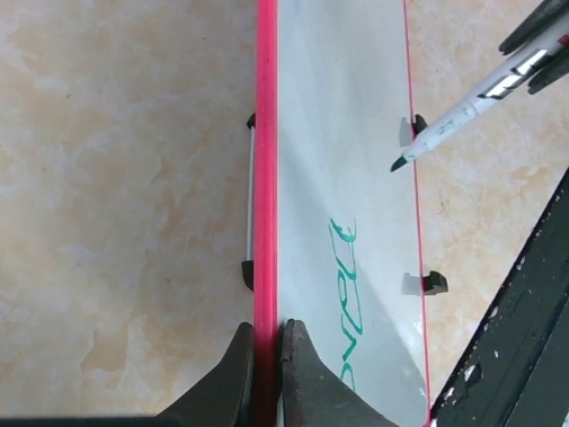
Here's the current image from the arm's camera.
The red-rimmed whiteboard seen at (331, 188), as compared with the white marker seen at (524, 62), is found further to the left in the image.
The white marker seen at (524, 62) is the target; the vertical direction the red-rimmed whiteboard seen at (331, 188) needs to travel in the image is up.
